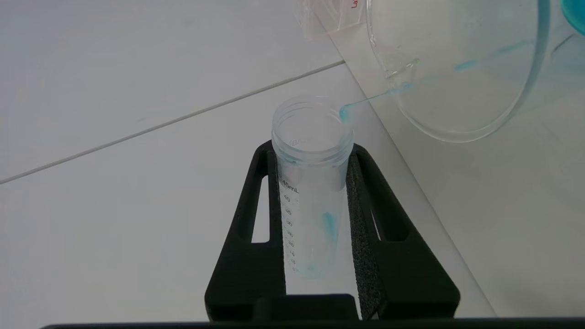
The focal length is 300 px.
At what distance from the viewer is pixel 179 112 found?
0.386 metres

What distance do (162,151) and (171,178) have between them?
38mm

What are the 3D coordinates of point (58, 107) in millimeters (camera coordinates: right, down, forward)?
(-312, -75, 395)

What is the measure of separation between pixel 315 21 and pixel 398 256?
0.938 feet

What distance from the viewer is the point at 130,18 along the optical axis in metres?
0.448

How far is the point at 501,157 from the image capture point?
239 mm

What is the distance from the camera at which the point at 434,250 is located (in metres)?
0.322

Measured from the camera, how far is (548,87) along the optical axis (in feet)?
0.602

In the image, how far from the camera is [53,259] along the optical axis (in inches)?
12.76

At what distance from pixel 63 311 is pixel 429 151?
43.3 cm

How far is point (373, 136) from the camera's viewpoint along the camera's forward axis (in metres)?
0.372

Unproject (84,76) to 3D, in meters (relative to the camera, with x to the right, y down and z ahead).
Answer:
(-0.289, -0.121, 0.411)

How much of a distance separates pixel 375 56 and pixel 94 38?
1.338ft

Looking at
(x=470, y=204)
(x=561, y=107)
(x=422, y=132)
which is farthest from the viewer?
(x=422, y=132)

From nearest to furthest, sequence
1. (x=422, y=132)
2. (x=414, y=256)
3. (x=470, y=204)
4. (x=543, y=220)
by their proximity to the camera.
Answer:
(x=414, y=256)
(x=543, y=220)
(x=470, y=204)
(x=422, y=132)

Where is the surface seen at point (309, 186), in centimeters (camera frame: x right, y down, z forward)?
(0.8, 1.0, 11.8)

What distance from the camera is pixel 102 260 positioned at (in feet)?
1.057

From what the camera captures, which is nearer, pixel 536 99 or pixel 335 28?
pixel 536 99

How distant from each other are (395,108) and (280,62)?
0.549 feet

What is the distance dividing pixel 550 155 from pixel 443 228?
0.155 m

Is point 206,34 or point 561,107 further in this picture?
point 206,34

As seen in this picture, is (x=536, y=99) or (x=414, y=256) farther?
(x=536, y=99)

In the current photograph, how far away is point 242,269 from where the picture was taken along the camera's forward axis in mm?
74
